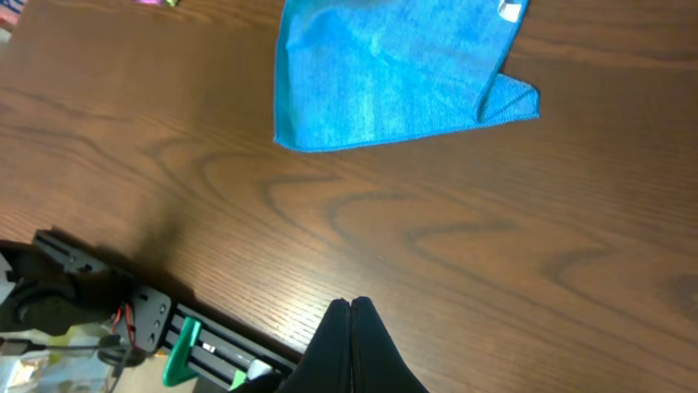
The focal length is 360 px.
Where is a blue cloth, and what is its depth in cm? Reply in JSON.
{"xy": [388, 63], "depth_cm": 42.5}
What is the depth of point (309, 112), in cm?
45.0
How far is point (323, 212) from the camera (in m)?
0.417
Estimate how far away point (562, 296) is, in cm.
32.4
